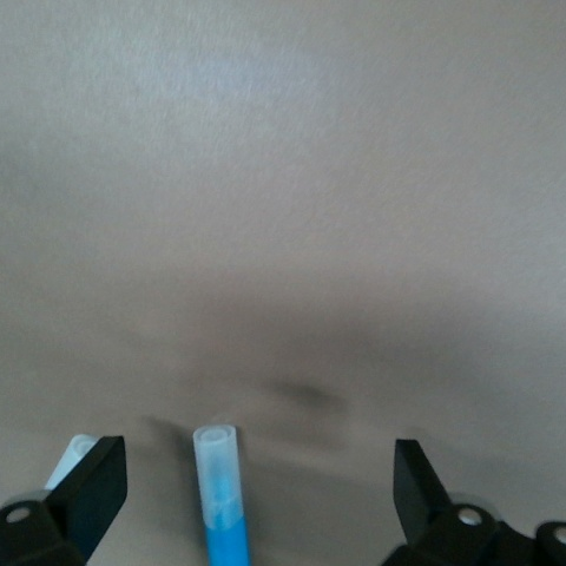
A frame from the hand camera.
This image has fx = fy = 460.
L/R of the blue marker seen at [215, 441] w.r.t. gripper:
Left.
